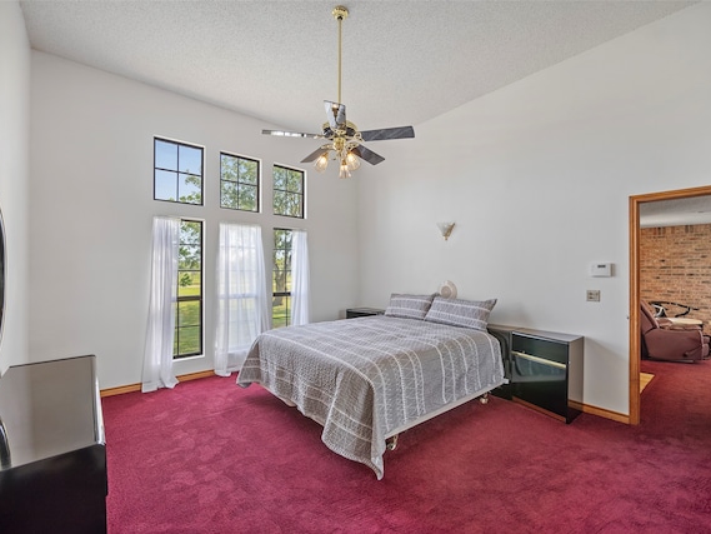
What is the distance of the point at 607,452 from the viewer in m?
2.48

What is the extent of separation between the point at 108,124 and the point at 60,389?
10.1ft

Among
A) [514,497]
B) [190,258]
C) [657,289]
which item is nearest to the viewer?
[514,497]

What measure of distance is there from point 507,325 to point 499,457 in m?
1.72

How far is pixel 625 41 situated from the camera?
298 cm

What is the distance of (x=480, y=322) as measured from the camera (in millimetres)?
3573

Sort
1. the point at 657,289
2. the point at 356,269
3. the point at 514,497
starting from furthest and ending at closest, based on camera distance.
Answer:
the point at 657,289 > the point at 356,269 > the point at 514,497

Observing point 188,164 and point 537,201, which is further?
point 188,164

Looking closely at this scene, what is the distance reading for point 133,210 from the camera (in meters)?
3.82

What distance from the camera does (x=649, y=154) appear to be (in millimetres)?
2885

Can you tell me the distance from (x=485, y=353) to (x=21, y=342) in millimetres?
4071

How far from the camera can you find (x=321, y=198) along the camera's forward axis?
542 cm

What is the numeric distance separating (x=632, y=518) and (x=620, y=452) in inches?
32.3

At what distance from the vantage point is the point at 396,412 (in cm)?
244

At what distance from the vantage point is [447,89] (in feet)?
12.9

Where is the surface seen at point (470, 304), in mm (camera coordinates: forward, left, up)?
(3778, -1304, -424)

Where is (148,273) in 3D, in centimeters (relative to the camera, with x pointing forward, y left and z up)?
(389, 234, -7)

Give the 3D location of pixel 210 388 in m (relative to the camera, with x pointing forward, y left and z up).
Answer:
(3.89, 1.64, -1.38)

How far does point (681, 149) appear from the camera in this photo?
2.72 metres

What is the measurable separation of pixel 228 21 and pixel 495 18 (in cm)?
221

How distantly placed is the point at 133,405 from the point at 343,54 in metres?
4.00

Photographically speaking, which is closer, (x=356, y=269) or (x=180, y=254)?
(x=180, y=254)
